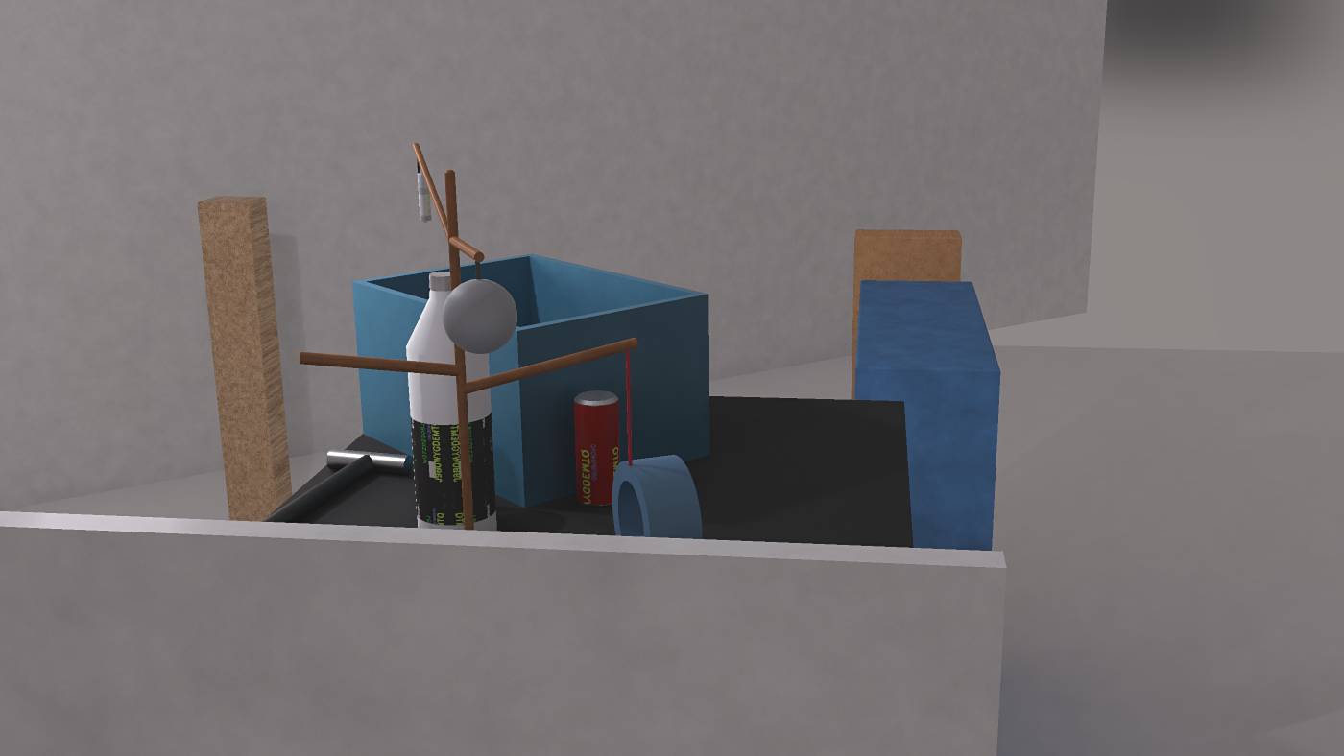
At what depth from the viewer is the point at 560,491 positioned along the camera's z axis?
5.738 ft

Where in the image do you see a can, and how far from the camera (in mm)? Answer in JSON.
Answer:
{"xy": [596, 446], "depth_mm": 1691}

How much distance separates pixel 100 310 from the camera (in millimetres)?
4402

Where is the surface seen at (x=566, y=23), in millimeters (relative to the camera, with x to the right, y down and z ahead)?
(-371, -1254, 5027)

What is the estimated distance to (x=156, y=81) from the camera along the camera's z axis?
434.3cm

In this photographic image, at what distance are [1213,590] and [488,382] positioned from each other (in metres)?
2.987

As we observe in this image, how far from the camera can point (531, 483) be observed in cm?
171.7

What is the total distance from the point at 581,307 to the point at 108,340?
9.482 ft

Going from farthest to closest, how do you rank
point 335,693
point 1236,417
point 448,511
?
point 1236,417
point 448,511
point 335,693

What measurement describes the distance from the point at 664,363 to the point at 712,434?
208 mm

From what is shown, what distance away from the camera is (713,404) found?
6.998ft

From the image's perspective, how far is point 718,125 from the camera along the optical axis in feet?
17.906

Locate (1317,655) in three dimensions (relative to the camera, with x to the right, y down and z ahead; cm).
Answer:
(150.9, 65.0, 332.5)

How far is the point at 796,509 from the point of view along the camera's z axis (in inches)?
66.93

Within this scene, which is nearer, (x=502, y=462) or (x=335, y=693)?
(x=335, y=693)

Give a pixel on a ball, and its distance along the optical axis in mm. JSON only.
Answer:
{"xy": [479, 316], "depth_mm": 1051}

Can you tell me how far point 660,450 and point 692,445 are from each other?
0.055 m

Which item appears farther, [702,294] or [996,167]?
[996,167]

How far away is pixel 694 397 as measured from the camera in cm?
186.6
